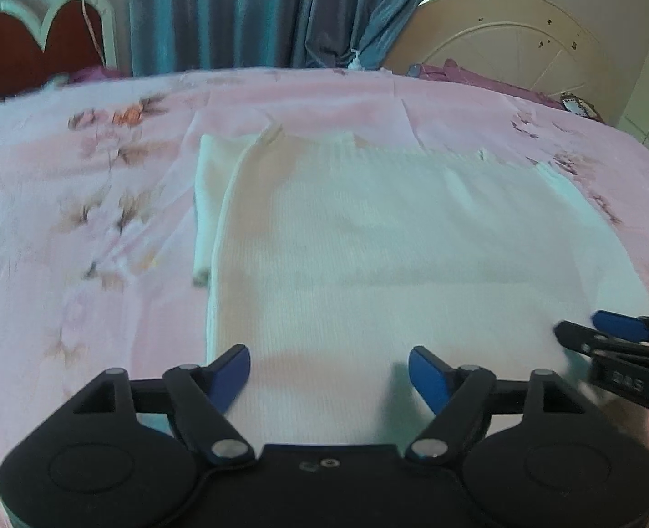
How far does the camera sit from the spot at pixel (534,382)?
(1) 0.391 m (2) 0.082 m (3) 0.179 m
2
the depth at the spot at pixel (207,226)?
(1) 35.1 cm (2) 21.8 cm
2
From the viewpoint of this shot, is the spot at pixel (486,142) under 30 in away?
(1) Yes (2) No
1
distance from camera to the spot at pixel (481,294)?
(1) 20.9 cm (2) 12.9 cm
1
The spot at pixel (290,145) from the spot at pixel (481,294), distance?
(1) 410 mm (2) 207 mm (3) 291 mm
2
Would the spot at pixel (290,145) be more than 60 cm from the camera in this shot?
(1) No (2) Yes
1
